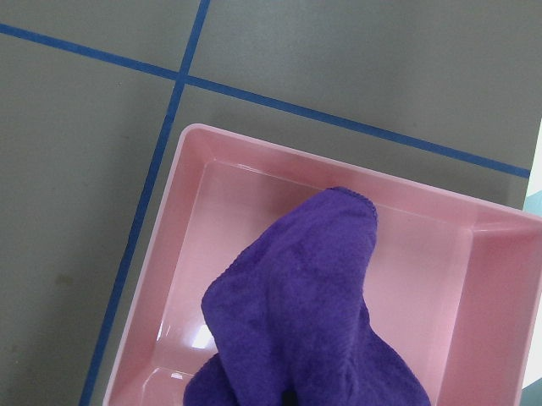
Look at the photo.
1. Report the depth value at the point at (113, 280).
From where the picture was taken, the point at (113, 280) is about 40.7 centimeters away.
2. Depth of the point at (311, 163) from the viewer?
The point at (311, 163) lies at roughly 33.8 centimeters from the camera.
3. Could you estimate how far the point at (515, 361) is from the camera?
By my estimate, the point at (515, 361) is 33.2 centimeters from the camera.
4. Determine whether the point at (39, 353) is located at a distance greater than 50 centimeters from the camera.
no
5. need distance the point at (311, 163) to the point at (168, 189)
The vector from the point at (311, 163) to the point at (168, 189) has a length of 12.1 centimeters.
6. Estimate the real-world distance between the point at (374, 102) and the point at (25, 238).
The real-world distance between the point at (374, 102) and the point at (25, 238) is approximately 40.0 centimeters.
